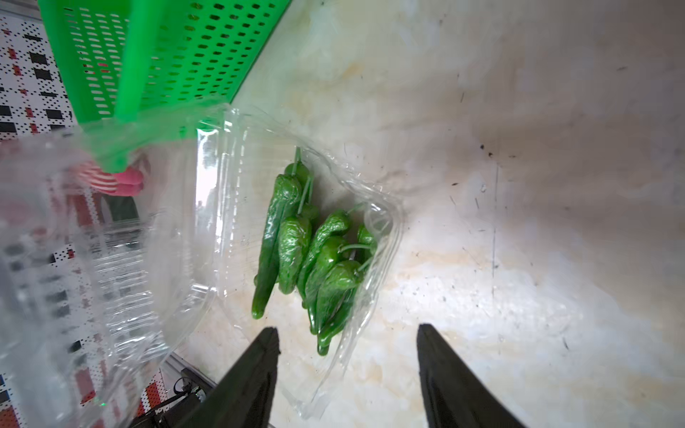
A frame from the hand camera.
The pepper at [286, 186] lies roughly 12.0 cm from the fingertips.
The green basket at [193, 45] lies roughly 19.6 cm from the fingertips.
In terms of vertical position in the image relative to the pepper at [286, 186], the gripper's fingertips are further down.
